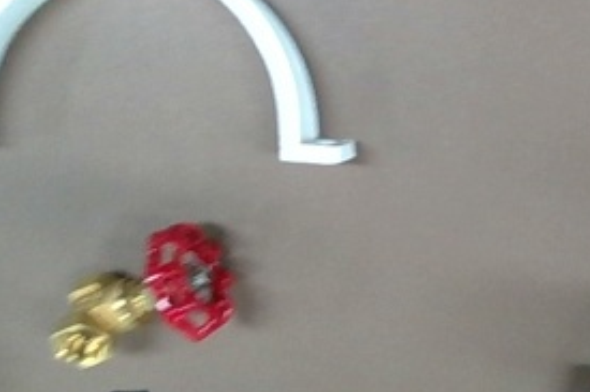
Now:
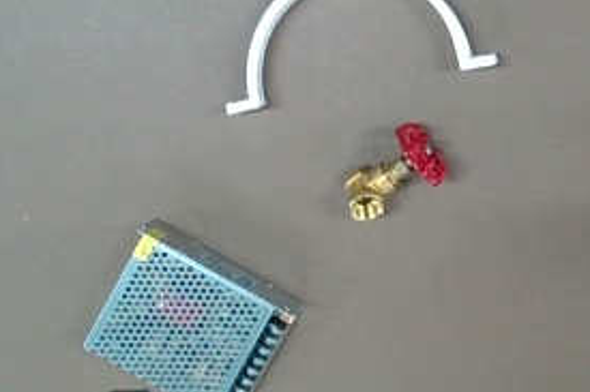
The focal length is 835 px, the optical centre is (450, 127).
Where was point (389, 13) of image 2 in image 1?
[202, 40]
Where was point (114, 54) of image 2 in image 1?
out of view
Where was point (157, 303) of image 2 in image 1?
out of view
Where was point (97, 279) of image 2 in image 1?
out of view
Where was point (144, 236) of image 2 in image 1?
out of view
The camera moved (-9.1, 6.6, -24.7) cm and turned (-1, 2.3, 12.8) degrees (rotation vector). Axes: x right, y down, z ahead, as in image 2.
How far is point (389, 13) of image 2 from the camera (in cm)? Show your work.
Same point in image 1: (202, 40)
Lens distortion: small
With the camera's turn undone = (202, 40) rotated by (1, -2.3, -12.8) degrees = (150, 86)
Parallax in x = 150 - 389 = -239 px
Pixels from centre = 150 - 450 = -300 px
Depth = (focal length × move right - pixels from centre × move ahead) / parallax = (835 × (-9.1) - (-300) × (-24.7)) / (-239) = (-7598.5 - 7410) / (-239) = -15008.5 / (-239) = 62.8 cm
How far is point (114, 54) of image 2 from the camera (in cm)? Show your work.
Same point in image 1: out of view, so can't triangulate
Estimated depth ≈ 62.7 cm
